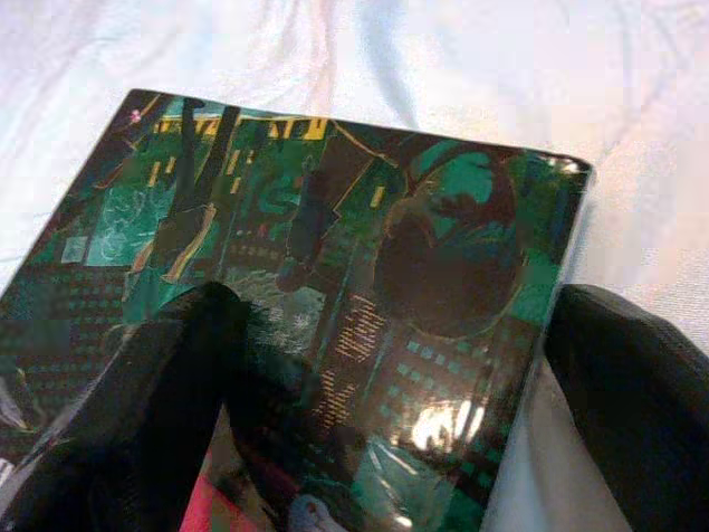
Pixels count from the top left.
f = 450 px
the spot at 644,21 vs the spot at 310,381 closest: the spot at 310,381
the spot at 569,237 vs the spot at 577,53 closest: the spot at 569,237
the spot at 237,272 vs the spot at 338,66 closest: the spot at 237,272
